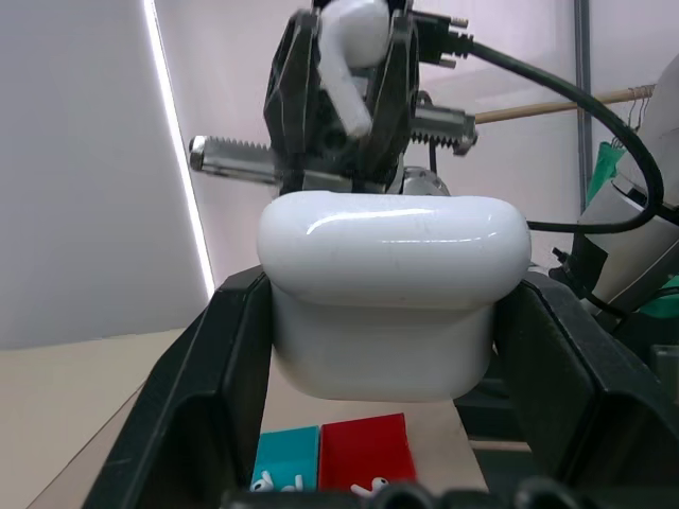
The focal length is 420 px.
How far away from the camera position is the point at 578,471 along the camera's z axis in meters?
0.07

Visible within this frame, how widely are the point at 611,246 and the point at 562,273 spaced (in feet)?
0.17

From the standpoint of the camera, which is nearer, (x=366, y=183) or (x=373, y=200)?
(x=373, y=200)

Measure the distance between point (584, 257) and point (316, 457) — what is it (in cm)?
26.6

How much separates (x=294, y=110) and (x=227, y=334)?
3.44 inches

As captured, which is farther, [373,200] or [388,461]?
[388,461]

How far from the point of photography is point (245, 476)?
71 mm

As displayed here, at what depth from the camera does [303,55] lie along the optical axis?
0.13m

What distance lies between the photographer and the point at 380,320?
9.0 cm

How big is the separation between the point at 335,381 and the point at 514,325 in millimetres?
40

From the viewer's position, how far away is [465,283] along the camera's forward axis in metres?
0.07

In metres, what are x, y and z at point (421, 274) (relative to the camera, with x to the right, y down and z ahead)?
(0.014, 0.003, 0.074)

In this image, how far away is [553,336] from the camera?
0.07 meters

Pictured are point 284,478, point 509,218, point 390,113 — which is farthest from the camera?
point 284,478

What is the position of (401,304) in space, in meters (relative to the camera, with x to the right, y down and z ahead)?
(0.011, 0.009, 0.079)

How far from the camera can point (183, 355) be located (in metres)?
0.07

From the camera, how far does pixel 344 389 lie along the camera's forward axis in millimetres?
94

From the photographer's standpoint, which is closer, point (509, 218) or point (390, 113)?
point (509, 218)

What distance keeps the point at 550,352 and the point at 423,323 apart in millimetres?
26

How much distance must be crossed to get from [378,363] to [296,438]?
0.943ft

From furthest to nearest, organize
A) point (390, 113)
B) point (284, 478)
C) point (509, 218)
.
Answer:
point (284, 478) → point (390, 113) → point (509, 218)

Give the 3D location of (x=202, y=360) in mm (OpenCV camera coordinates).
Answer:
(-22, 17, 66)

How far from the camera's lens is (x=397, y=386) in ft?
0.31
